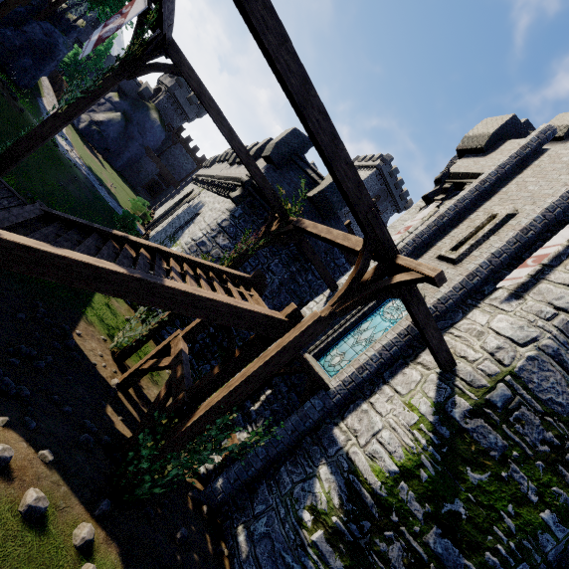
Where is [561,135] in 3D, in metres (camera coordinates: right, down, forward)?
(13.87, -7.45, 16.56)

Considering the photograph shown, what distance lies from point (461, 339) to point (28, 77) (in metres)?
39.7

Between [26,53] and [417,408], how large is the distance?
1531 inches

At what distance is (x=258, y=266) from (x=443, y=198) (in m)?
8.37

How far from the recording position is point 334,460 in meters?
7.61

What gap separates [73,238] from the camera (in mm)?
7061

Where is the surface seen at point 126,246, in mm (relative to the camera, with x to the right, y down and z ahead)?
(-4030, -970, 8013)

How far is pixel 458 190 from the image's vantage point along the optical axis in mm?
13047

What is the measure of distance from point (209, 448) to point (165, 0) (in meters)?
8.80

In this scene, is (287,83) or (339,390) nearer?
(287,83)

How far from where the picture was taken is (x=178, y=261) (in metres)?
8.87

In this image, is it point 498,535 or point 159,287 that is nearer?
point 159,287

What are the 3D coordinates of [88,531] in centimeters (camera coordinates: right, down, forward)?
(-286, 359, 446)

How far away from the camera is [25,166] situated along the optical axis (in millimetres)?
14751

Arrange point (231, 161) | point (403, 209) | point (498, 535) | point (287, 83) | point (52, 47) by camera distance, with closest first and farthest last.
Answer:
point (287, 83) → point (498, 535) → point (231, 161) → point (52, 47) → point (403, 209)

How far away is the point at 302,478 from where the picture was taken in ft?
25.3

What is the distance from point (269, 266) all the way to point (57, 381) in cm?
987

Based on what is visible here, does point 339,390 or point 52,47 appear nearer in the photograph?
point 339,390

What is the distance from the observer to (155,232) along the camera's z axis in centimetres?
2622

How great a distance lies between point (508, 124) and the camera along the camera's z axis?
12991mm

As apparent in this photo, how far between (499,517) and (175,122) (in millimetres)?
60542

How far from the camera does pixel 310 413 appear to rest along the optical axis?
837 centimetres

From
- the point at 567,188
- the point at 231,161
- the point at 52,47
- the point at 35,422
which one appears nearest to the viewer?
the point at 35,422
